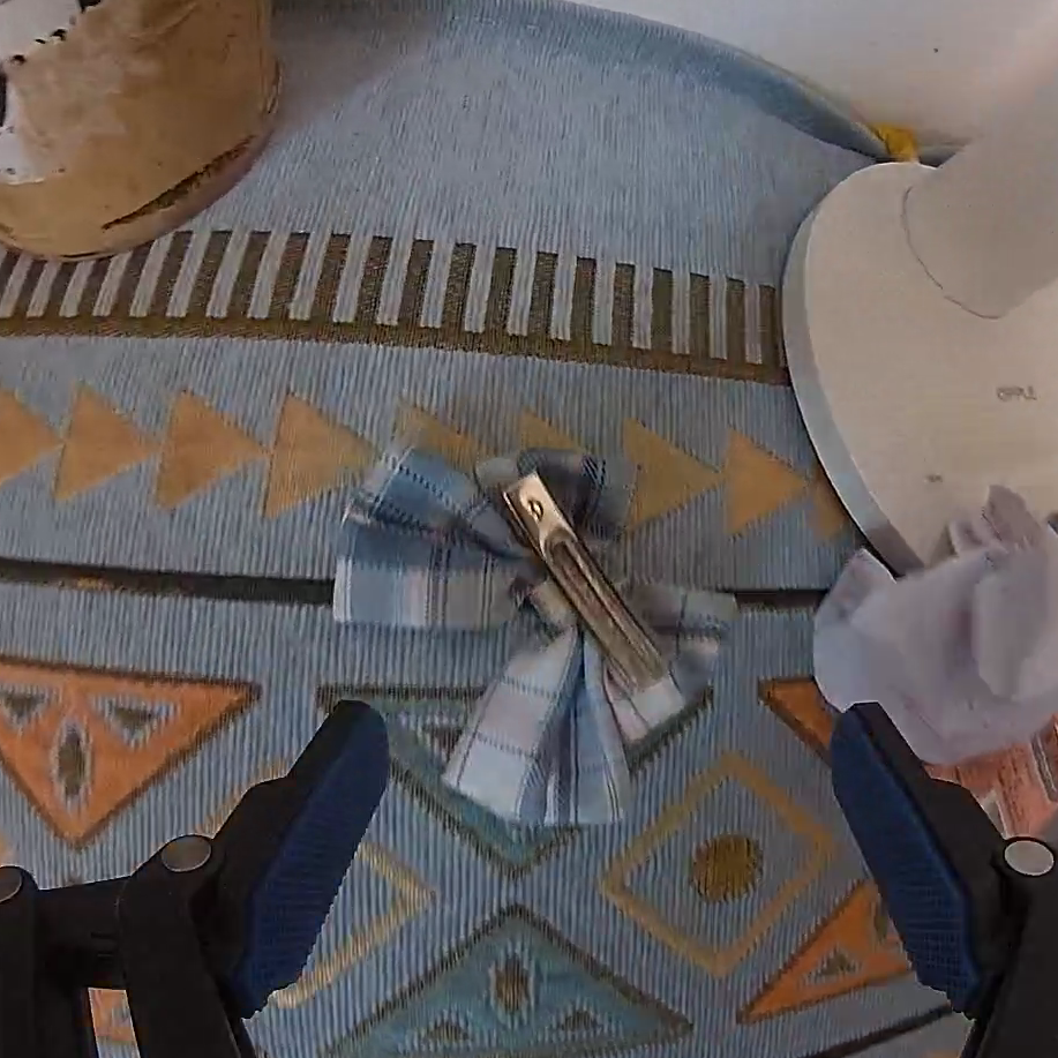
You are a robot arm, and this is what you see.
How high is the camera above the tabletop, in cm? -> 14.8
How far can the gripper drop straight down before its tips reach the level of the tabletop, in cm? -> 1.9
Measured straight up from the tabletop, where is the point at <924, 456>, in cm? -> 1.6
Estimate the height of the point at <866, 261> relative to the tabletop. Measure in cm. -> 1.6
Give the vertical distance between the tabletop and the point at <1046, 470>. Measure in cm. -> 1.5
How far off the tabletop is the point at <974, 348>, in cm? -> 1.6
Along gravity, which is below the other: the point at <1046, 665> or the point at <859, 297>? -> point at <859, 297>
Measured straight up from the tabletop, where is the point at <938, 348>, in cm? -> 1.6
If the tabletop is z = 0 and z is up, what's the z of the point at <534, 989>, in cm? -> 0.0
